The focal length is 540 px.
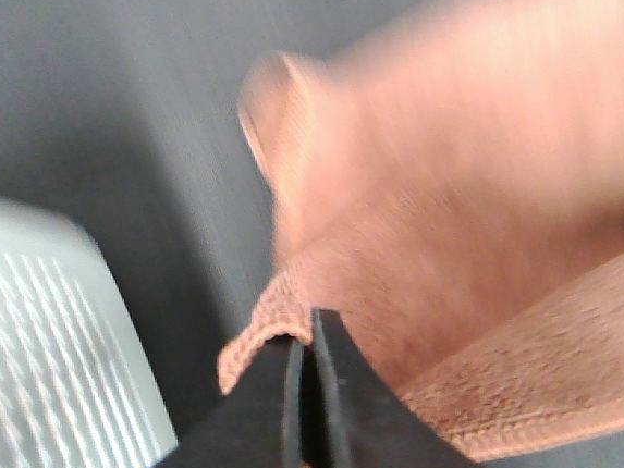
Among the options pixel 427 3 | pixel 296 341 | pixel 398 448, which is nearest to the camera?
pixel 398 448

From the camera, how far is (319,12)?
0.29 m

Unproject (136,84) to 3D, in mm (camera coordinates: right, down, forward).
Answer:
(-100, -86, 303)

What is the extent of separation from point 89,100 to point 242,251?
128mm

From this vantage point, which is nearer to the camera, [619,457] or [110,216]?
[619,457]

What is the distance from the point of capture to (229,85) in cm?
29.4

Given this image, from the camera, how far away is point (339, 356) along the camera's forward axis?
95 mm

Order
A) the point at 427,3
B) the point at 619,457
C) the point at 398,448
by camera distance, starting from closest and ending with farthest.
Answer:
the point at 398,448, the point at 619,457, the point at 427,3

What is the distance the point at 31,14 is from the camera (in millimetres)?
320

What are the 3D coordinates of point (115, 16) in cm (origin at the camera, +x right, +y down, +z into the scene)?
(-11.5, -12.8, 31.1)

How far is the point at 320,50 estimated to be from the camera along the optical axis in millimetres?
290

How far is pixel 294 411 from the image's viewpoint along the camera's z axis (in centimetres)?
8.1

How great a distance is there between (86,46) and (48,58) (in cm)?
2.4

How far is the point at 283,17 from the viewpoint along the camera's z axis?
0.30 meters

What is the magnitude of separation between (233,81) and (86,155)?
93 mm

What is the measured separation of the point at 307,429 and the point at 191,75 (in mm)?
244

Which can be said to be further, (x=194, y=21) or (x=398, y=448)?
(x=194, y=21)

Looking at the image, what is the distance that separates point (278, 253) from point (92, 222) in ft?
0.35

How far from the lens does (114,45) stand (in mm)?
308

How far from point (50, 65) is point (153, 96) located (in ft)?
0.23

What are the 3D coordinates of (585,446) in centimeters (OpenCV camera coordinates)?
(12.1, 9.4, 24.7)

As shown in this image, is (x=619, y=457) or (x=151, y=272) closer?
(x=619, y=457)

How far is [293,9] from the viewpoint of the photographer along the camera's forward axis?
0.30 metres
